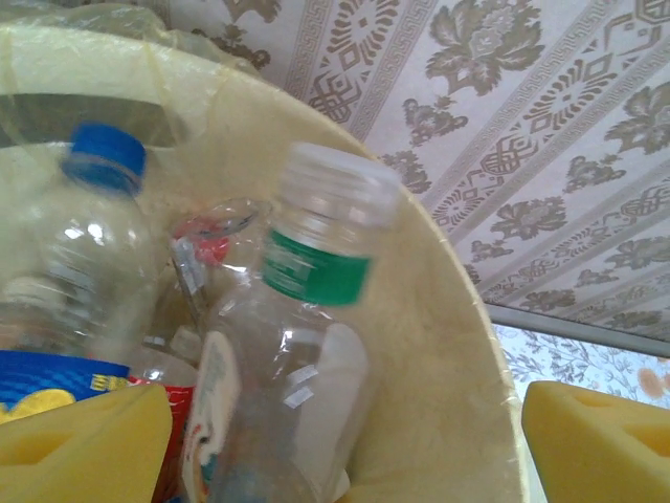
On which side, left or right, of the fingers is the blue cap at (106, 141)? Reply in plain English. Relative to the end effector, the blue cap at (106, 141) falls on the left.
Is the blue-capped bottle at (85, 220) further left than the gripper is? yep
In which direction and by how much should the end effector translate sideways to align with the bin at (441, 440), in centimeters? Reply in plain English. For the fingers to line up with the bin at (441, 440), the hand should shift 4 centimeters right.
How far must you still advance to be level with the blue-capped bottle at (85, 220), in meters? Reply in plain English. The gripper's remaining advance to be level with the blue-capped bottle at (85, 220) is 0.12 meters.
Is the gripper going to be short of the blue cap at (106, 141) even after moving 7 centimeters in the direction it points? yep
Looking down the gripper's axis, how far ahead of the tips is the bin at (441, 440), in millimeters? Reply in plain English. The forward distance from the fingertips along the gripper's axis to the bin at (441, 440) is 35 millimeters.
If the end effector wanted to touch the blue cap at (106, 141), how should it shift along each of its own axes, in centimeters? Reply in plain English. In the tool frame, the offset from the fingertips to the blue cap at (106, 141) is 10 centimeters left, 4 centimeters up and 11 centimeters forward.
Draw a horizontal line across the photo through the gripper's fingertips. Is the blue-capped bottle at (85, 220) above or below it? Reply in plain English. In the photo, the blue-capped bottle at (85, 220) is above the gripper's fingertips.
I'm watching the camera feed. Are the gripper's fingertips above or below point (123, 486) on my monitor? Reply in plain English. In the picture, the gripper's fingertips are above point (123, 486).
